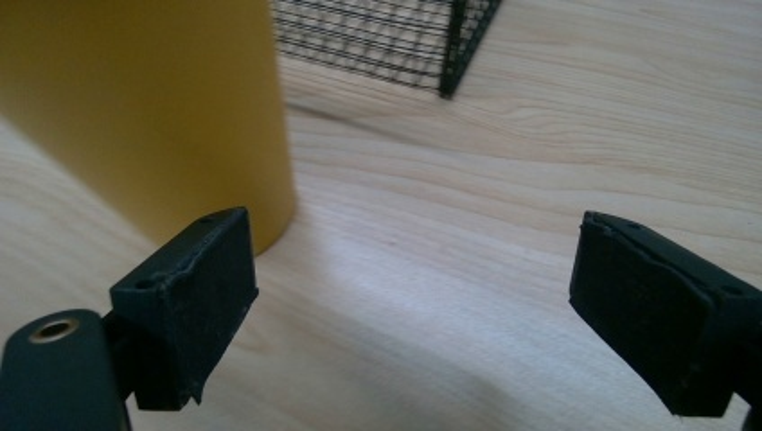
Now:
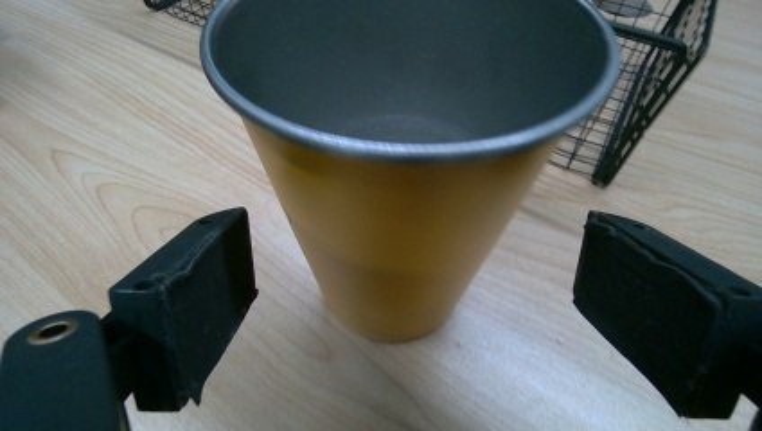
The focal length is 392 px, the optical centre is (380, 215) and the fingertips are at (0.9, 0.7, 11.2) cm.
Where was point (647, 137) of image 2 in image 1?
[495, 49]
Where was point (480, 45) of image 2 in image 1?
out of view
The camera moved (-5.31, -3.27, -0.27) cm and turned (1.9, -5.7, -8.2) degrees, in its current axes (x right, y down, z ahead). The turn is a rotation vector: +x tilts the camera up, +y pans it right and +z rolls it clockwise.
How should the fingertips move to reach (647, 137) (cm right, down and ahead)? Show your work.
In image 1: (495, 49)
Lens distortion: small
Without the rotation = (495, 49) rotated by (-1.9, 5.7, 8.2) degrees = (559, 79)
Disparity in x = 559 - 647 = -88 px
Pixels from centre = 559 - 380 = 179 px
Depth = (focal length * move right - pixels from centre * move ahead) / disparity = (392 * (-5.31) - 179 * (-0.27)) / (-88) = (-2081.52 - (-48.33)) / (-88) = -2033.19 / (-88) = 23.1 cm
Right of the camera ≈ 15.9 cm
Down from the camera ≈ -4.6 cm
From the fingertips = (right, down, depth) - fingertips = (15.9, -4.6, 23.1) - (0.9, 0.7, 11.2) = (15.0, -5.3, 11.9) cm
Between the fingers? no
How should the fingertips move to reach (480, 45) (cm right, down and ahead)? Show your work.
In image 1: out of view, so can't triangulate
Depth ≈ 11.3 cm
Right of the camera = (x - centre x) * depth / focal length = (480 - 380) * 11.3 / 392 = 2.9 cm
Down from the camera = (y - centre y) * depth / focal length = (45 - 215) * 11.3 / 392 = -4.9 cm
From the fingertips = (right, down, depth) - fingertips = (2.9, -4.9, 11.3) - (0.9, 0.7, 11.2) = (2.0, -5.6, 0.1) cm
Between the fingers? no
